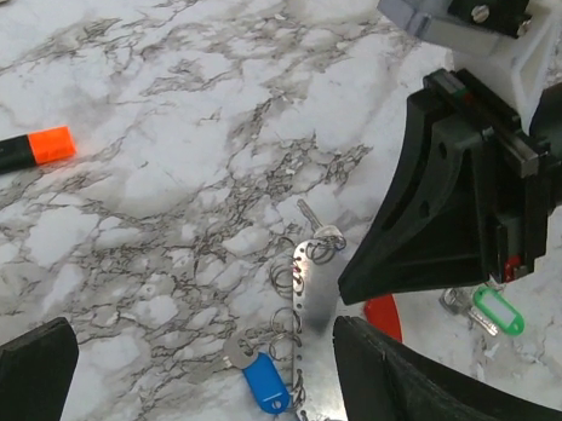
Q: To move the green-tagged key at [487, 299] off the picture by the shortest route, should it be slid left or right?
A: right
Q: If this image had been mistakenly mirrored left-to-right, on which side of the silver key at [240, 356] would the green-tagged key at [487, 299] appear, left or right?
A: left
